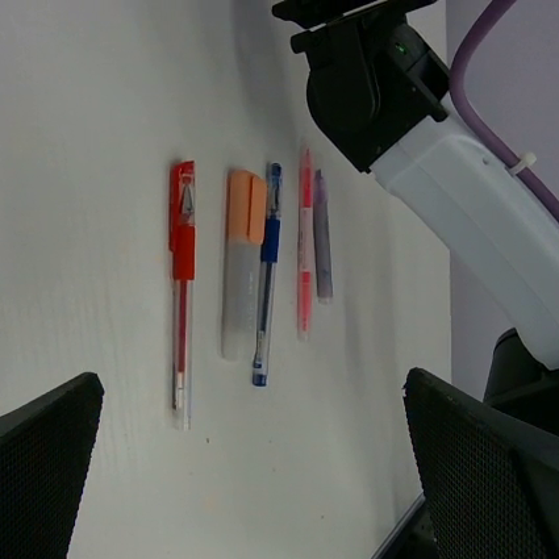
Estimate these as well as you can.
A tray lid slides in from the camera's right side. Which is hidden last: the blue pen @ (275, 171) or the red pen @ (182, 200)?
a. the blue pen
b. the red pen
b. the red pen
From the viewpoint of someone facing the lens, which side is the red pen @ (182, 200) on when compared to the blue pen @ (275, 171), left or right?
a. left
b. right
b. right
